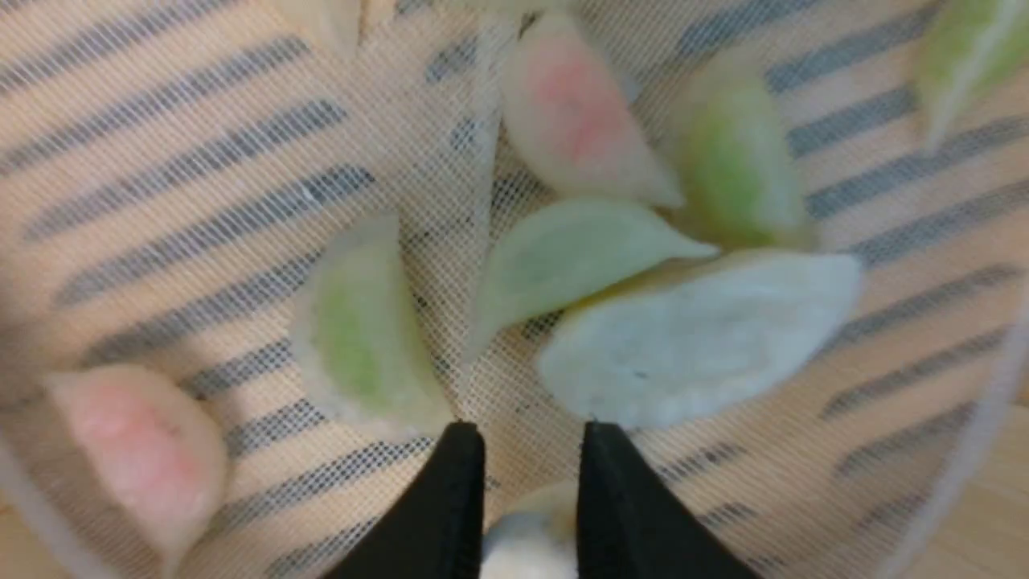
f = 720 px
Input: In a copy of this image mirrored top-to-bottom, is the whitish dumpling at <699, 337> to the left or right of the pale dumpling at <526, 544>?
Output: right
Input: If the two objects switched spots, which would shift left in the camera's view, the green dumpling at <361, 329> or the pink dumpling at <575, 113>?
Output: the pink dumpling
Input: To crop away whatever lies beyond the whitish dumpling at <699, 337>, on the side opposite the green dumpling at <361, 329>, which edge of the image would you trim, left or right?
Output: right
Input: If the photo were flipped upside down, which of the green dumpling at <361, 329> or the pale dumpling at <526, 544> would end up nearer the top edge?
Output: the pale dumpling
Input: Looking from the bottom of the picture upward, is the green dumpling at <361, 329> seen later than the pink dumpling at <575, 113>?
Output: no
